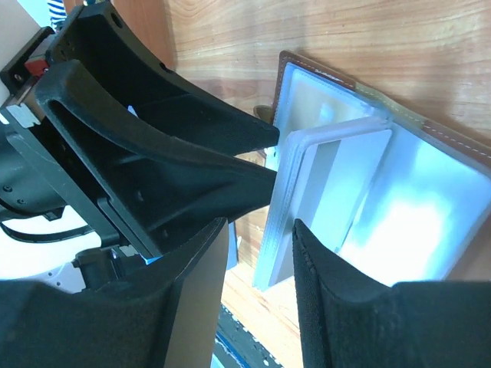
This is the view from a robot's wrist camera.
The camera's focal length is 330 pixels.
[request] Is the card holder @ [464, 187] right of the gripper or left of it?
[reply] Right, that's it.
